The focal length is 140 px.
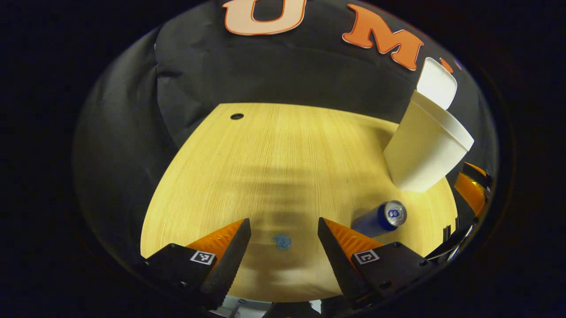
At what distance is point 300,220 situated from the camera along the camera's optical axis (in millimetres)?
219

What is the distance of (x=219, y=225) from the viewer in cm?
19.9

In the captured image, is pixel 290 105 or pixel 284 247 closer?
pixel 284 247

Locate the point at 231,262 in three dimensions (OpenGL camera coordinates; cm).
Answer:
(-3.9, -8.7, -7.5)

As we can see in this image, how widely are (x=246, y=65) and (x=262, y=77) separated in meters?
0.083

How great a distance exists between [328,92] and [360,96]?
13.5 centimetres

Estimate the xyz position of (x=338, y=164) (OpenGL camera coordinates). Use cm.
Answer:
(13.4, -0.9, -31.6)

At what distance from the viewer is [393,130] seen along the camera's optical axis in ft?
1.566

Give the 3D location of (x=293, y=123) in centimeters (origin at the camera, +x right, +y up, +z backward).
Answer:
(3.5, 13.8, -43.4)

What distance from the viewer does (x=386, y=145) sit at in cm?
38.9

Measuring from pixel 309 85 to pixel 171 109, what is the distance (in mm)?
566

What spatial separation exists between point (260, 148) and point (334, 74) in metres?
0.395

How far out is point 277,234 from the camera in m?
0.198

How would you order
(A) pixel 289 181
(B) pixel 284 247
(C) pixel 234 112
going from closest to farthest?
(B) pixel 284 247, (A) pixel 289 181, (C) pixel 234 112

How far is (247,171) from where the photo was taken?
0.939ft

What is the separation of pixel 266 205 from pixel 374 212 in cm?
17.8

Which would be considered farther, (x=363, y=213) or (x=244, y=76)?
(x=244, y=76)

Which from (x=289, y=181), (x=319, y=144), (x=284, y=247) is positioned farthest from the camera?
(x=319, y=144)

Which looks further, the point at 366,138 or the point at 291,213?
the point at 366,138

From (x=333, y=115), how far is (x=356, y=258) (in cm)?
53.2

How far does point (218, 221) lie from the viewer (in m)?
0.203

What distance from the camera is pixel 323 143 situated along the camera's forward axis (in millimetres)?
370

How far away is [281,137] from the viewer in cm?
37.8
